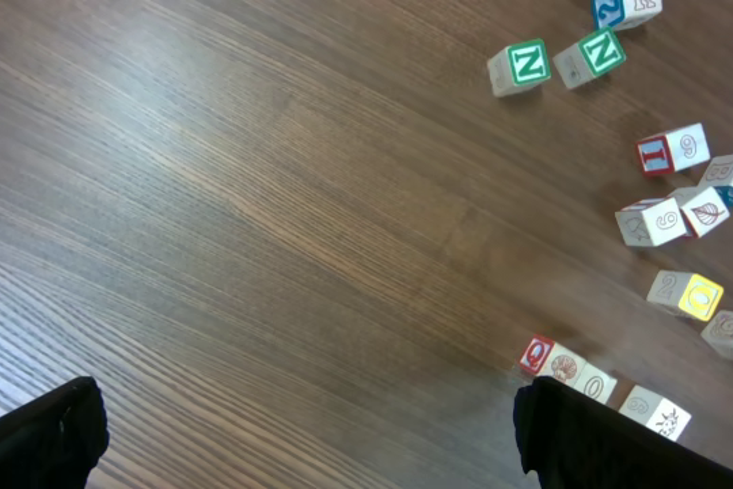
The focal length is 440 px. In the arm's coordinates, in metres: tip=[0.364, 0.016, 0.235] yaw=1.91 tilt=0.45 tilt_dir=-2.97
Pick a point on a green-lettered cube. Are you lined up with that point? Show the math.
Green-lettered cube: pixel (520, 69)
Where the gripper would land: (289, 284)
Error right in the image ≈ 0.168 m
Error up in the image ≈ 0.160 m
Image right, in the arm's axes = (cos(yaw), sin(yaw)) = (cos(1.91), sin(1.91)) = (-0.333, 0.943)
Image up, in the arm's axes = (-sin(yaw), cos(yaw)) = (-0.943, -0.333)
Move = error right × image right + error up × image up = 0.168 × (-0.333, 0.943) + 0.160 × (-0.943, -0.333) = (-0.207, 0.105) m
Target = tip + move = (0.364, 0.016) + (-0.207, 0.105) = (0.157, 0.121) m
Length of the move = √((-0.207)² + 0.105²) = 0.232 m
Lined up (within 0.02 m)? 0.232 ≥ 0.02, so no
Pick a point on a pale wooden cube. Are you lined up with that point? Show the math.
Pale wooden cube: pixel (646, 408)
Where the gripper would land: (289, 284)
Error right in the image ≈ 0.273 m
Error up in the image ≈ -0.092 m
Image right, in the arm's axes = (cos(yaw), sin(yaw)) = (cos(1.91), sin(1.91)) = (-0.333, 0.943)
Image up, in the arm's axes = (-sin(yaw), cos(yaw)) = (-0.943, -0.333)
Move = error right × image right + error up × image up = 0.273 × (-0.333, 0.943) + (-0.092) × (-0.943, -0.333) = (-0.004, 0.288) m
Target = tip + move = (0.364, 0.016) + (-0.004, 0.288) = (0.360, 0.304) m
Length of the move = √((-0.004)² + 0.288²) = 0.288 m
Lined up (within 0.02 m)? 0.288 ≥ 0.02, so no
